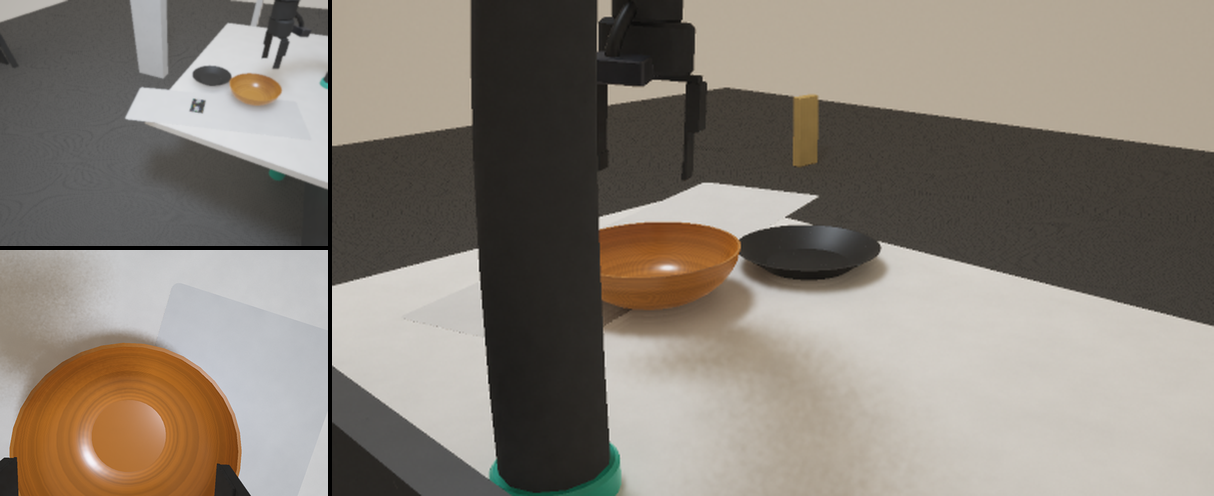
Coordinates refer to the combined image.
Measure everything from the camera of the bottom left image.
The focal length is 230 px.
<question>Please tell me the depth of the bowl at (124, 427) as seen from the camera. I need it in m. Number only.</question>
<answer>0.243</answer>
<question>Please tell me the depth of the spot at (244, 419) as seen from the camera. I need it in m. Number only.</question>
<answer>0.266</answer>
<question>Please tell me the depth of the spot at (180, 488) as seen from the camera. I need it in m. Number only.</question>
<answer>0.242</answer>
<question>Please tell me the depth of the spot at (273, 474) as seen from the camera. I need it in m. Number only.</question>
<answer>0.278</answer>
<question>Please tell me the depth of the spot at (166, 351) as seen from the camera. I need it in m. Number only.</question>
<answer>0.189</answer>
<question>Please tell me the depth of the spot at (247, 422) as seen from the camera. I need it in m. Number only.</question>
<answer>0.267</answer>
